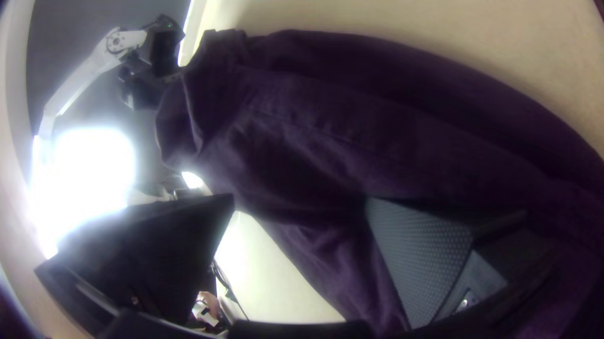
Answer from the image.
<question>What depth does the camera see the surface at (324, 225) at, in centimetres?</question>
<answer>9.9 centimetres</answer>
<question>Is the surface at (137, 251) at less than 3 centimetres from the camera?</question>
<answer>no</answer>
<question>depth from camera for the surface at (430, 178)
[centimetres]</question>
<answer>6.2 centimetres</answer>
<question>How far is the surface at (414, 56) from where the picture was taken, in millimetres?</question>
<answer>65 millimetres</answer>
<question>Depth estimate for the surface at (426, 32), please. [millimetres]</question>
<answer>65 millimetres</answer>
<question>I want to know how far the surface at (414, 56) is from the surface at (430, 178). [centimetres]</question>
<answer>4.3 centimetres</answer>
